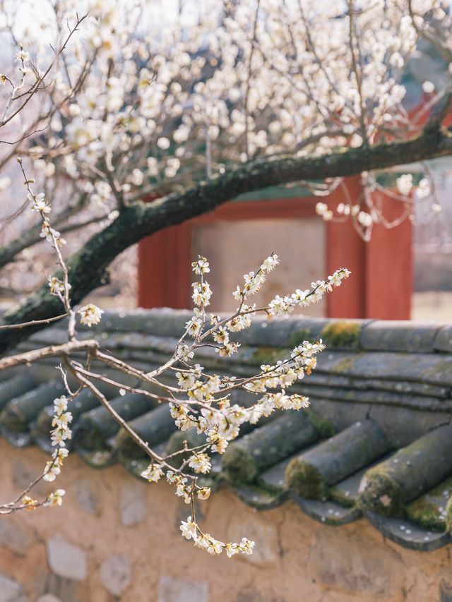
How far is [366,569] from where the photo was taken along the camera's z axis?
7.67ft

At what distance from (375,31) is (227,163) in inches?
62.3

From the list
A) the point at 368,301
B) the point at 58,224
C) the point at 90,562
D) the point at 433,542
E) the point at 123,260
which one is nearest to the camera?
the point at 433,542

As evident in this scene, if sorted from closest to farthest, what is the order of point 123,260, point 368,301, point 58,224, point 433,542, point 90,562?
point 433,542 < point 90,562 < point 58,224 < point 368,301 < point 123,260

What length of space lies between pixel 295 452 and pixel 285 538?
0.30 m

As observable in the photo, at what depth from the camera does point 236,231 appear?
23.7 ft

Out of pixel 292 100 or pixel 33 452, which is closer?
pixel 33 452

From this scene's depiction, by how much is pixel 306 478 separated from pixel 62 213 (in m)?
2.38

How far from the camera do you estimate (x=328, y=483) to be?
2.41m

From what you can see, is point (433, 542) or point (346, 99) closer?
point (433, 542)

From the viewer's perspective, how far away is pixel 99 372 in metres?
3.82

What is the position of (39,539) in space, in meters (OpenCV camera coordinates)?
(-0.86, 1.10, 3.56)

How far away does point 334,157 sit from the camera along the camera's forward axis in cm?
270

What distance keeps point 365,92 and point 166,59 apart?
173 centimetres

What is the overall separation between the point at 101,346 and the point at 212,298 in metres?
5.80

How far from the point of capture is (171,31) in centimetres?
539

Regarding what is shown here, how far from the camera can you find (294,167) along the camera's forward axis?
2773mm

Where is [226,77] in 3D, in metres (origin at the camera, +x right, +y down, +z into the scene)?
(0.00, -1.67, 5.80)

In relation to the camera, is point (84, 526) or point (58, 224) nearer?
point (84, 526)

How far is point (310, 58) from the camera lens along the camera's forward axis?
15.9 ft

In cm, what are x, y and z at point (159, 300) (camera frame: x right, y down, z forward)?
(-65, -1, 766)

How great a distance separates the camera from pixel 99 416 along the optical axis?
3232mm

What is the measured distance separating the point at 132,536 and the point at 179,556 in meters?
0.27
